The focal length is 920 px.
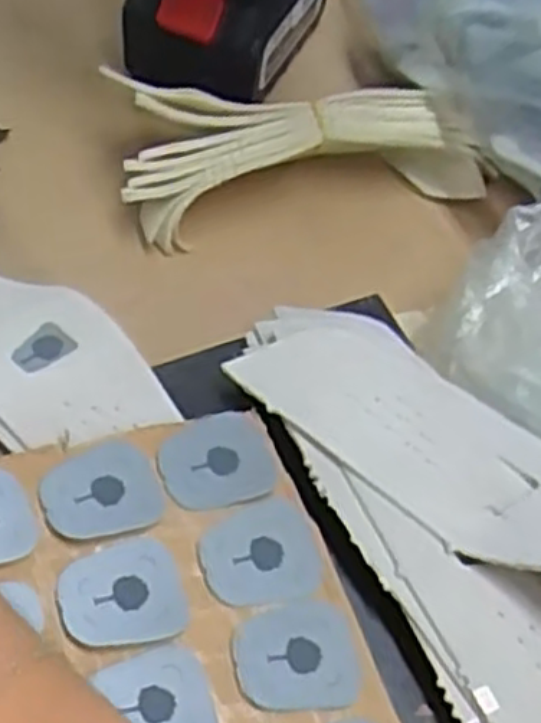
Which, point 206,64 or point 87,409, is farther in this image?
point 206,64

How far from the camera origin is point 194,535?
0.301 meters

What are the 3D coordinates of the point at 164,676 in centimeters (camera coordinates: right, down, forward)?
(-3.2, 9.5, 27.3)

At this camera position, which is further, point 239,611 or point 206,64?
point 206,64

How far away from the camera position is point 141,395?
32.9 centimetres

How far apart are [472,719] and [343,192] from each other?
25.9 centimetres

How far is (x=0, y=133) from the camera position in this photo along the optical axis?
45.0 cm

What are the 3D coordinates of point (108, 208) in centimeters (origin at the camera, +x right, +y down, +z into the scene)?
(-7.6, -7.2, 43.0)

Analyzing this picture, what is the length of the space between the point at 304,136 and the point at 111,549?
0.724ft

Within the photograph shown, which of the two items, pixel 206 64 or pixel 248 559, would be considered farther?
pixel 206 64

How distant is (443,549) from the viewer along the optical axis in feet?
0.999

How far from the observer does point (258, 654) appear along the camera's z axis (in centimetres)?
28.2

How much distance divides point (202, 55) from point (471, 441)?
0.788 feet

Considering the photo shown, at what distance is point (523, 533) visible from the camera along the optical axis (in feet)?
0.999

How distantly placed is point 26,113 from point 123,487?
239mm

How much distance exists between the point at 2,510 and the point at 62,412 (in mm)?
43

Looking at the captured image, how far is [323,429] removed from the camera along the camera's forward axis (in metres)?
0.330

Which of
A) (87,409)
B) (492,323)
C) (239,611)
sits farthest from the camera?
(492,323)

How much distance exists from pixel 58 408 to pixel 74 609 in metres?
0.075

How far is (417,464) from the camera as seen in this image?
32.4cm

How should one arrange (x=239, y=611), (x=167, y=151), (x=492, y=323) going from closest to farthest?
(x=239, y=611), (x=492, y=323), (x=167, y=151)

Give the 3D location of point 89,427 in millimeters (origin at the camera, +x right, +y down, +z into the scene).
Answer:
(-64, 23, 321)

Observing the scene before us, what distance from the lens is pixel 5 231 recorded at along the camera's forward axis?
1.380 ft
